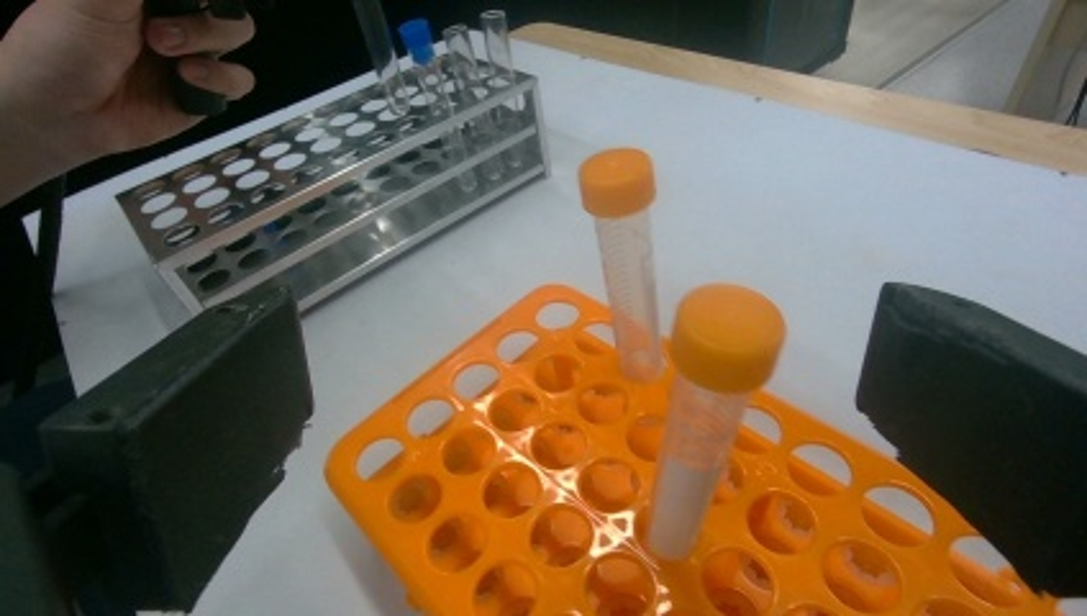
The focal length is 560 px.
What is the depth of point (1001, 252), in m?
0.286
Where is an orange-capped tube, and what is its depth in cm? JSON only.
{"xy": [729, 324], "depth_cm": 10.4}
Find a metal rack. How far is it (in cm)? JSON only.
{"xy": [265, 211], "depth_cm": 28.6}
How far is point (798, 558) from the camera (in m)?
0.150
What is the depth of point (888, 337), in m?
0.078
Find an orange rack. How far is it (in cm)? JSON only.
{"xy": [488, 476], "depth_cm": 18.2}
